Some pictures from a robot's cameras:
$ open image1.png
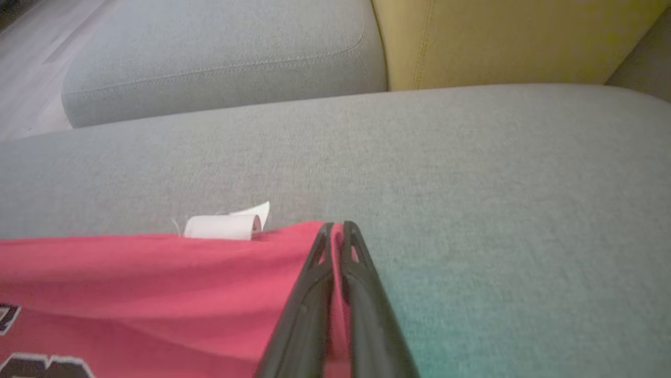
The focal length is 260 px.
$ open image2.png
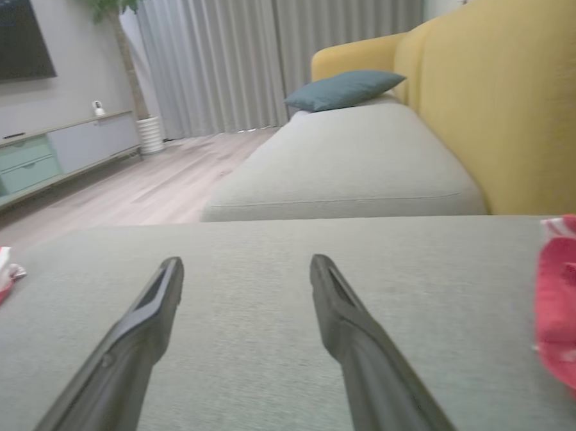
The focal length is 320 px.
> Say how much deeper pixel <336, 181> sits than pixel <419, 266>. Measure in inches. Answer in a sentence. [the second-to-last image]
Relative to pixel <419, 266>, pixel <336, 181> is further back by 1.5 in.
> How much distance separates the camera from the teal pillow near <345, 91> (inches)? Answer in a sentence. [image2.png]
The distance from the camera to the teal pillow near <345, 91> is 64.2 in.
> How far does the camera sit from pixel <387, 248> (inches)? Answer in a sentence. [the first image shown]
Pixel <387, 248> has a depth from the camera of 6.3 in.
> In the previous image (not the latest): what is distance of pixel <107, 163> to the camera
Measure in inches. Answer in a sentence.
Along the camera's viewing axis, pixel <107, 163> is 9.2 in out.
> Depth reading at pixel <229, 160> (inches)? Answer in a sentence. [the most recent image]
The camera is separated from pixel <229, 160> by 101.1 in.
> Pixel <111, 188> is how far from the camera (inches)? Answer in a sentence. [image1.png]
Measured from the camera, pixel <111, 188> is 8.3 in away.
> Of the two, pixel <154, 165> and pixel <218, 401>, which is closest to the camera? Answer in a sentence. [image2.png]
From the camera's viewpoint, the closer of pixel <154, 165> and pixel <218, 401> is pixel <218, 401>.
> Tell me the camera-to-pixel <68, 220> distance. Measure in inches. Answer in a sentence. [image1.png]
The range from the camera to pixel <68, 220> is 7.7 in.
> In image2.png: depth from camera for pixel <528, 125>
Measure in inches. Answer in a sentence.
Pixel <528, 125> has a depth from the camera of 19.9 in.
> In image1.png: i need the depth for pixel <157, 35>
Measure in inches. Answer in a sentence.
The range from the camera to pixel <157, 35> is 15.7 in.
